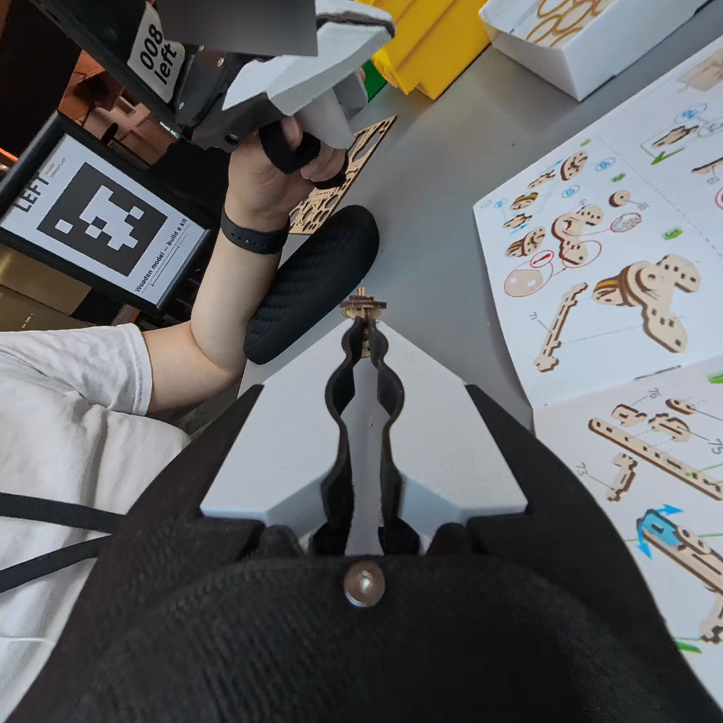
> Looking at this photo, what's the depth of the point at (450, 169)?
0.264 m
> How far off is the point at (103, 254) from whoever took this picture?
0.675 m
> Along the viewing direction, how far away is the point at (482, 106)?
0.274 m
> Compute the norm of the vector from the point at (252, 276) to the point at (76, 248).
0.545 m
